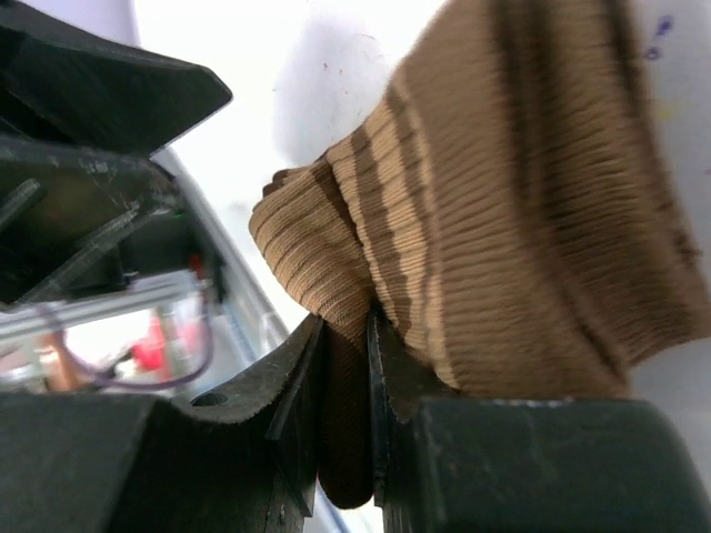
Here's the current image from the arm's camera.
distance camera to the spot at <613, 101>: 0.071 metres
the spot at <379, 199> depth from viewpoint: 0.117 metres
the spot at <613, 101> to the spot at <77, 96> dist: 0.167 metres
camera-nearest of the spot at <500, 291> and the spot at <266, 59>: the spot at <500, 291>
